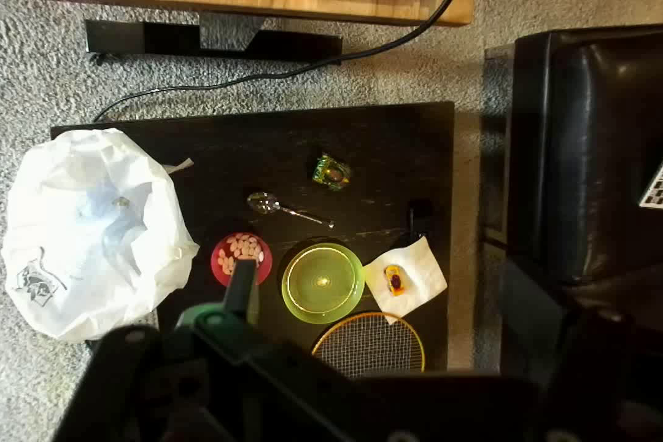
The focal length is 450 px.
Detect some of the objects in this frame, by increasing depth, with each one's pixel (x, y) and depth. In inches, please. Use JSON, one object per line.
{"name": "white trash bag", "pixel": [97, 237], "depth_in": 24.6}
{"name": "metal spoon", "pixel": [261, 202], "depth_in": 35.9}
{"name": "green snack wrapper", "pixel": [332, 173], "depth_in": 36.1}
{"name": "green bowl", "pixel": [323, 283], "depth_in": 38.7}
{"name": "white napkin", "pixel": [423, 279], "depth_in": 39.8}
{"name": "yellow racket", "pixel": [369, 343], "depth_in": 40.7}

